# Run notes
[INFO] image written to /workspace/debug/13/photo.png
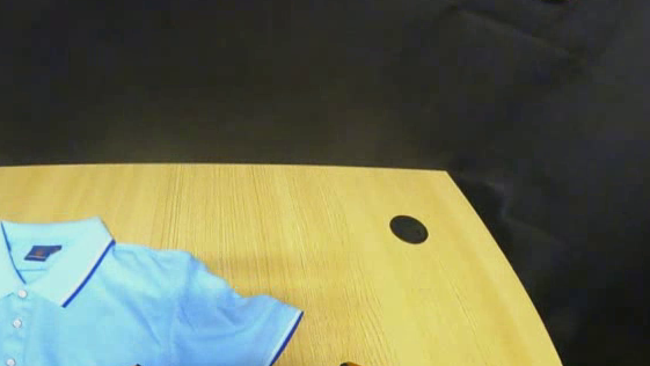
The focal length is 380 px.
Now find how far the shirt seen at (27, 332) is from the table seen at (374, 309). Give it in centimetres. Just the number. 33.6
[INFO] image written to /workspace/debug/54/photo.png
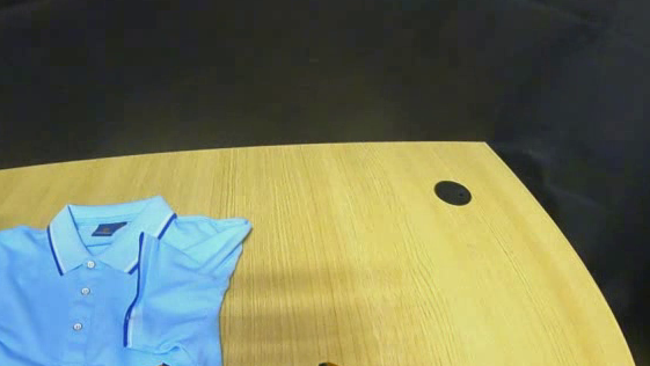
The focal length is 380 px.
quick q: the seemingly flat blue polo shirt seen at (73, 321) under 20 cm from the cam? no
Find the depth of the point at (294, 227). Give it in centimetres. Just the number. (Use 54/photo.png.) 41.1
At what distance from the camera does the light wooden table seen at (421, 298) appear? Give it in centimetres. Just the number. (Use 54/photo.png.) 33.8
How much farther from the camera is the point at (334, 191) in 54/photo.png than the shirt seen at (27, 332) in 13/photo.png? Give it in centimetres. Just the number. 24.6
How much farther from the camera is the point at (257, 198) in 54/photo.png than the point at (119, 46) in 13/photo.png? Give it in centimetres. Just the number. 12.9
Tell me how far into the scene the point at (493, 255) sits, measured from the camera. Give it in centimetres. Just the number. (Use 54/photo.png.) 39.1
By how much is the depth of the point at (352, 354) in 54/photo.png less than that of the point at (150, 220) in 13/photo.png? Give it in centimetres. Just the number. 10.7
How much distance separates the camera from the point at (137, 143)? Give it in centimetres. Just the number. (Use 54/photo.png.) 50.4
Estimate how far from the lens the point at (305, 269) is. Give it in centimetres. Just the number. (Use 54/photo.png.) 36.0
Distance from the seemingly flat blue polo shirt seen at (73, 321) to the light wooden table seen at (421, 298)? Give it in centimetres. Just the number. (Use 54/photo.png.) 33.7
